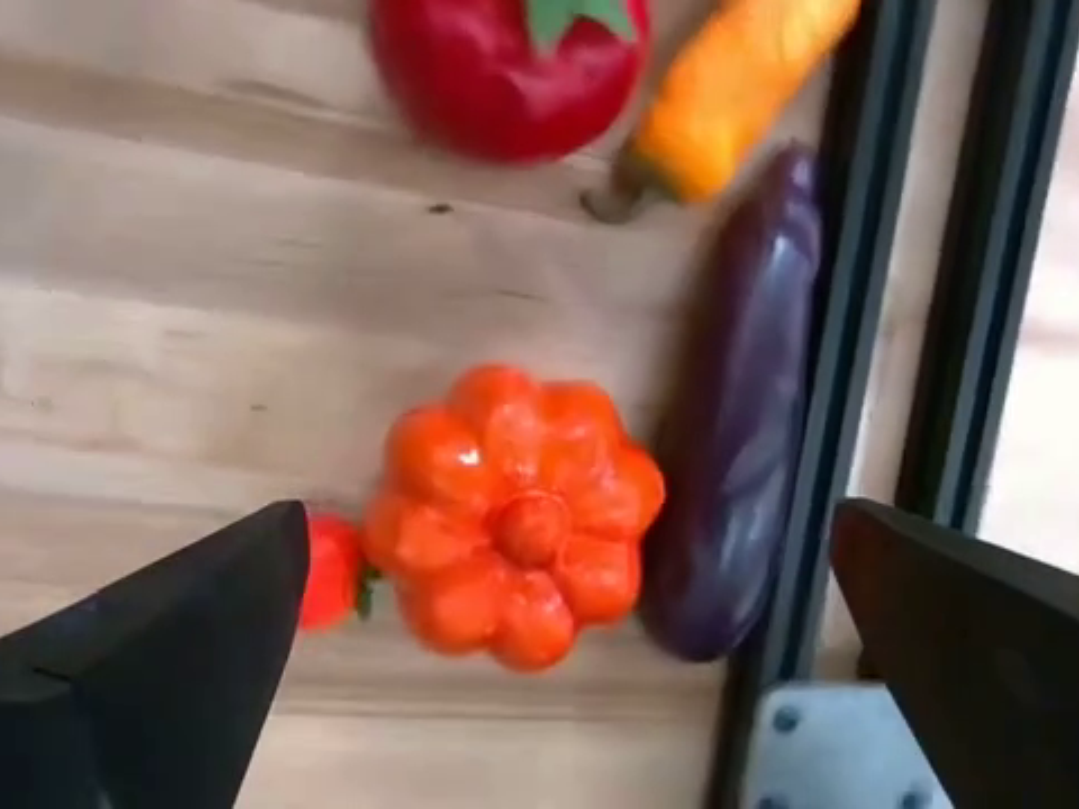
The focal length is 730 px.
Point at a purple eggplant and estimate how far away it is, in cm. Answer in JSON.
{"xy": [738, 405], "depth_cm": 21.7}
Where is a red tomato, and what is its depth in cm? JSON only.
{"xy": [506, 66], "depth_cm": 16.8}
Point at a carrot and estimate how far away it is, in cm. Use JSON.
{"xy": [727, 91], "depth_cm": 20.6}
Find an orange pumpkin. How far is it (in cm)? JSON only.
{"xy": [520, 517], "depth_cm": 17.9}
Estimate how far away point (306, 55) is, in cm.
20.8
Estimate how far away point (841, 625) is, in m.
0.258
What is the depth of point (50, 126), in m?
0.197
